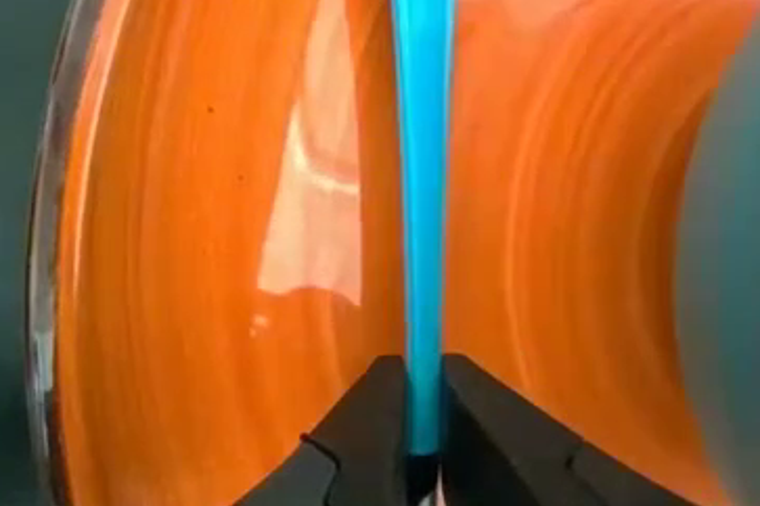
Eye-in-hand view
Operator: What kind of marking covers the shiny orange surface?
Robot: Curved, brushstroke-like streaks
Operator: Say the move that gets the fingers lined up with the plate at pixel (x=222, y=201). Measure in cm.
Robot: 2.8 cm to the left; 3.1 cm up
Operator: Depth reading at the plate at pixel (x=222, y=201)? Measure in cm.
Robot: roughly 9.3 cm
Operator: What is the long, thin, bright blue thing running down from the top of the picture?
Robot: It is a slim, smooth blue stick or handle, though it's not clear what it belongs to.
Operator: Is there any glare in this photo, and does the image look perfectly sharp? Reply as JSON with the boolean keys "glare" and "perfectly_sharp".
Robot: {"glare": true, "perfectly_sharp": false}
